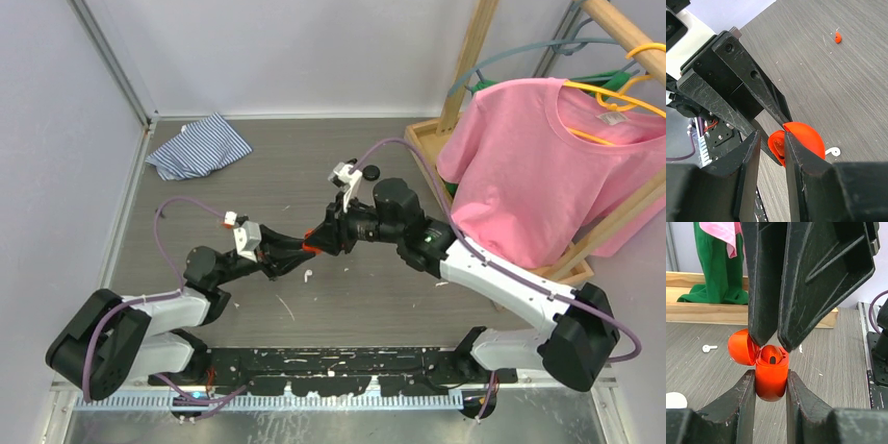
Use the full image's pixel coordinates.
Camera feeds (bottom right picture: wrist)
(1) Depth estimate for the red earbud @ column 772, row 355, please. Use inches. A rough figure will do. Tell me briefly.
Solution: Close to 5 in.
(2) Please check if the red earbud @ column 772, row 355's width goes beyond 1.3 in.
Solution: No.
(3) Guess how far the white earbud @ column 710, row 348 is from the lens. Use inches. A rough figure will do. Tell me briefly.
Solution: Close to 19 in.
